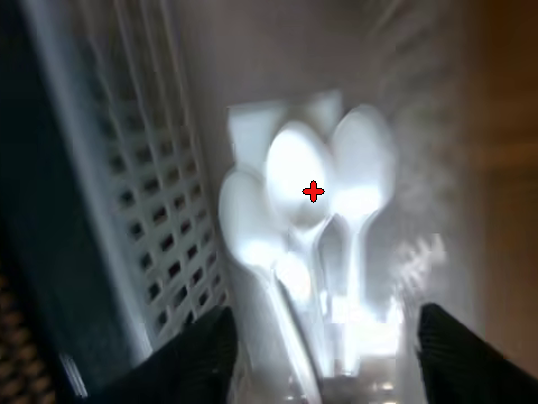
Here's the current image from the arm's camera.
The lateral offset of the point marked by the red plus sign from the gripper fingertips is 0.5 centimetres to the left.
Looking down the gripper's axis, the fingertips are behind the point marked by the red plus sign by 12.0 centimetres.
